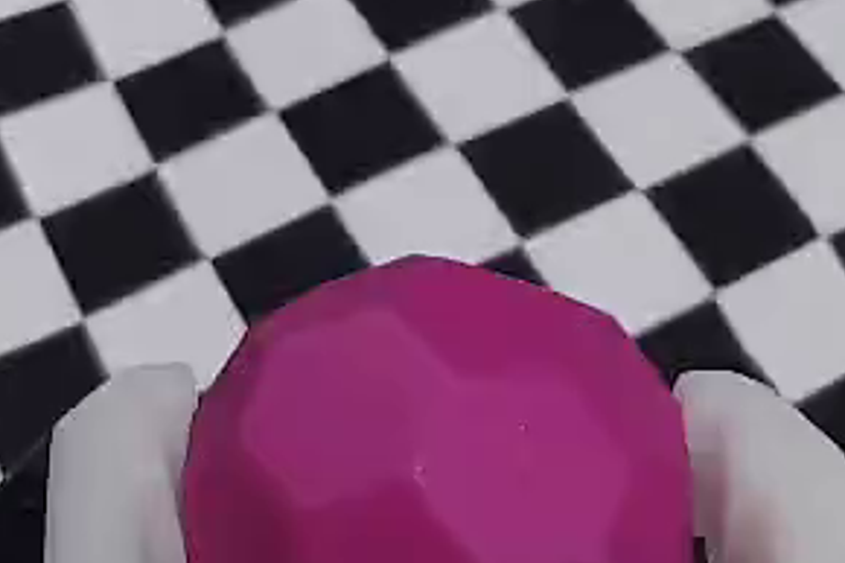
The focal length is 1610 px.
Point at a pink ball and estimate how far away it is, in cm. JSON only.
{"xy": [435, 485], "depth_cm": 9.9}
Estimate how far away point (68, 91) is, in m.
0.24
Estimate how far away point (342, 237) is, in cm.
22.8
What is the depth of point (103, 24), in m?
0.25
